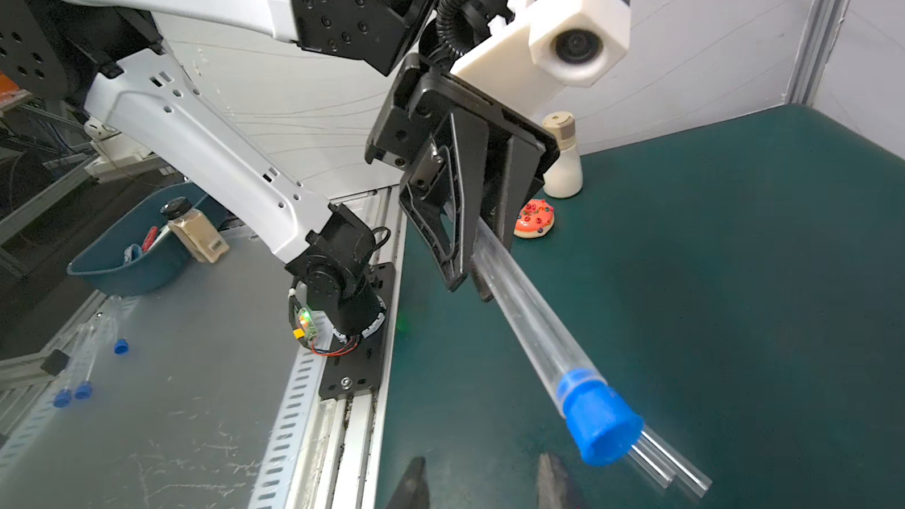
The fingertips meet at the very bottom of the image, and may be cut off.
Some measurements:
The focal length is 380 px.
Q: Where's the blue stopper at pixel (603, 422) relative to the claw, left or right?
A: Right
